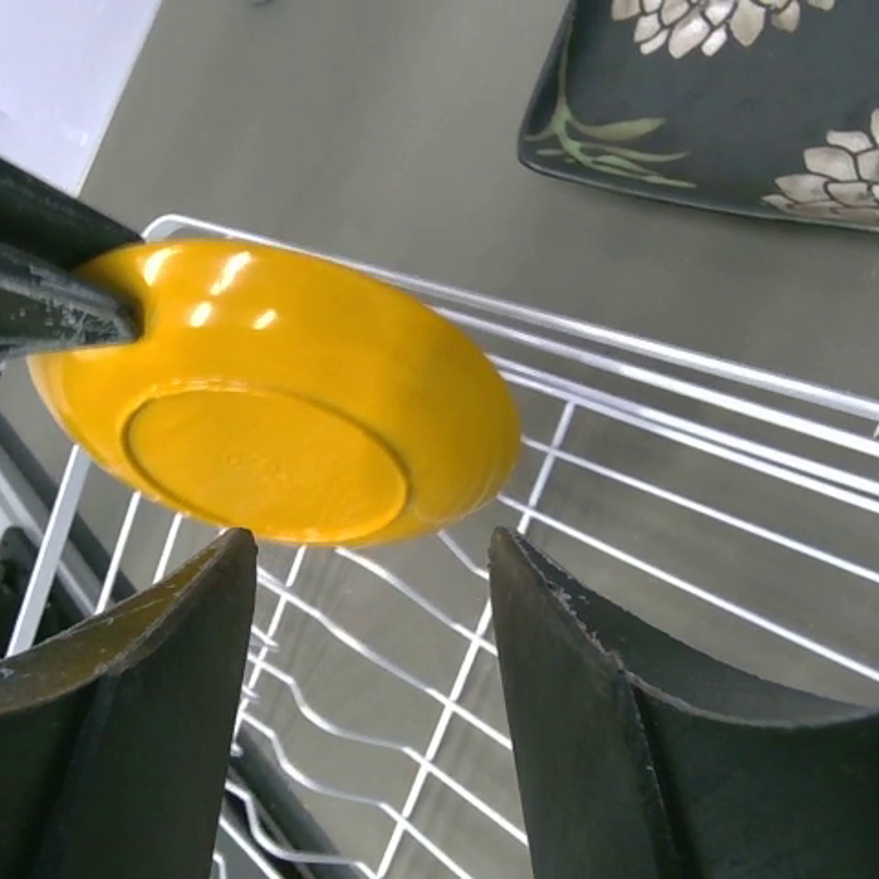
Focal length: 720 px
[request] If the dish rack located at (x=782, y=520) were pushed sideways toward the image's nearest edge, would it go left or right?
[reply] right
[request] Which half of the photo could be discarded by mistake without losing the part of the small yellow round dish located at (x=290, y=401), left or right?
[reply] right
